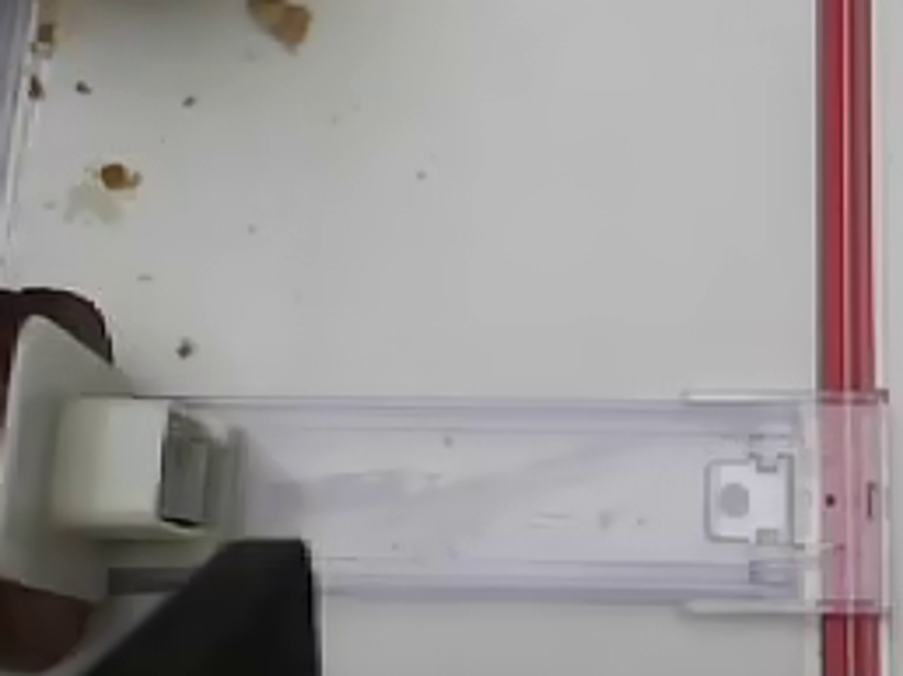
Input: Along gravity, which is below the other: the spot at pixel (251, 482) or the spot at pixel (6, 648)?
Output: spot at pixel (251, 482)
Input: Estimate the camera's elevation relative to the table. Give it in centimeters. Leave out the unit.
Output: 30
